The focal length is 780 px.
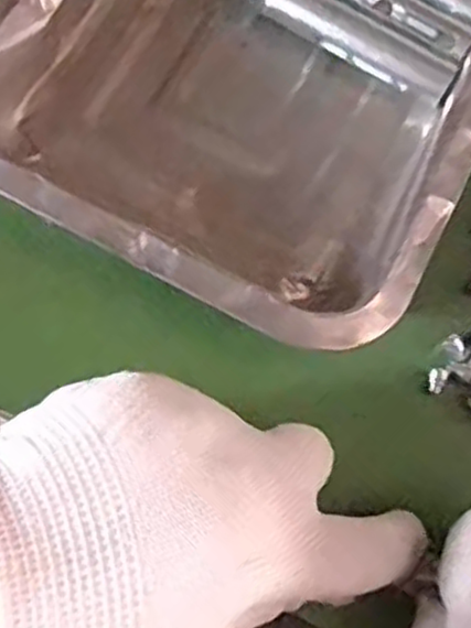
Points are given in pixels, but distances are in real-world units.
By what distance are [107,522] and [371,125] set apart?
0.198 metres

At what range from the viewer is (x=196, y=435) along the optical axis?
0.723 feet

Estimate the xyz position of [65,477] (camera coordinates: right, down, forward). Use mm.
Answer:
(-46, 44, 208)

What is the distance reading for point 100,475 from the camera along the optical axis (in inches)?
8.24

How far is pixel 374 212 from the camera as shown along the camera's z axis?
0.309m

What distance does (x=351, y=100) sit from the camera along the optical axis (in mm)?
327

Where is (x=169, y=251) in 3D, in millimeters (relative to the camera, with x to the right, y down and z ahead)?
(-23, -21, 271)

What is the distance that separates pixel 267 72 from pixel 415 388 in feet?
0.473

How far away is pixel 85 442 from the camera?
21.3cm

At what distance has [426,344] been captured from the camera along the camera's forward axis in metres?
0.304

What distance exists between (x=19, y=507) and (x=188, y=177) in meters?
0.153

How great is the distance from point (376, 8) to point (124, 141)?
11.5 cm

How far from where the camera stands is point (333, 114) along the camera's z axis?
1.070 feet

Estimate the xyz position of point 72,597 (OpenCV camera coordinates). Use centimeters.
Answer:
(-4.2, 7.3, 20.0)

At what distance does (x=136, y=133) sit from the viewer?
1.021ft

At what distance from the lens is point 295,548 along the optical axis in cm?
22.2

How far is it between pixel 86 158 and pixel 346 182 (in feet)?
0.339
